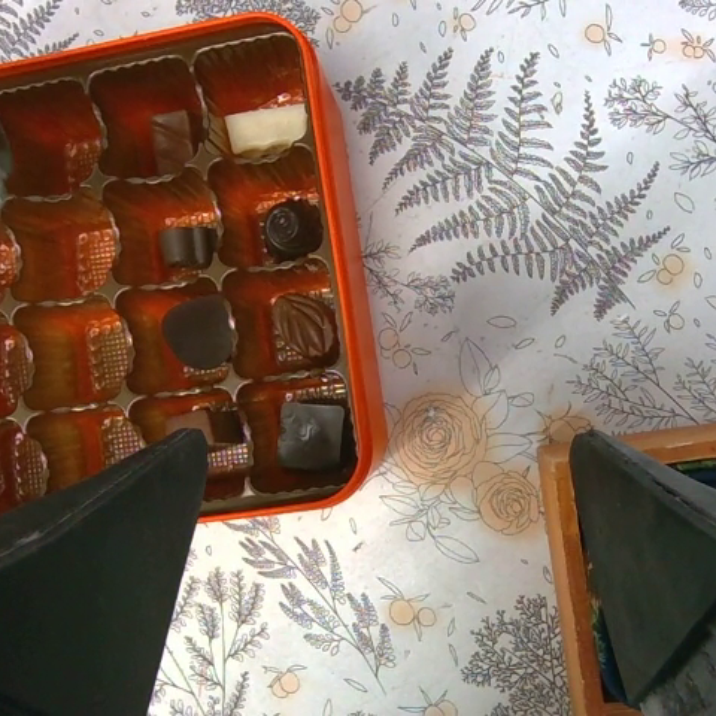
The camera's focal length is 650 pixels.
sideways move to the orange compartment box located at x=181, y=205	Left by 0.09 m
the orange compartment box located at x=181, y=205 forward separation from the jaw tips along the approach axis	0.15 m
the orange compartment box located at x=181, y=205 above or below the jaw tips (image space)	Above
